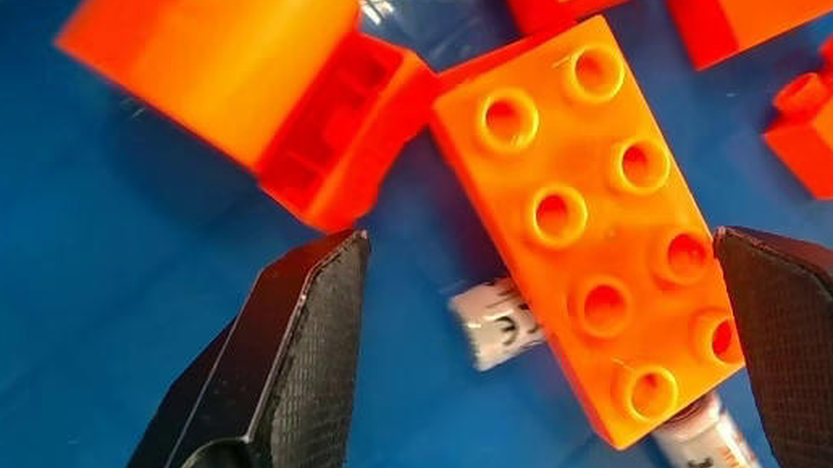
If I'm looking through this camera, how far away is the orange brick seen at <549, 139>?
Answer:
106 mm
Quick check: width of the orange brick seen at <549, 139>?
Answer:
34 mm
What is the maximum extent of the orange brick seen at <549, 139>?
Answer:
66 mm
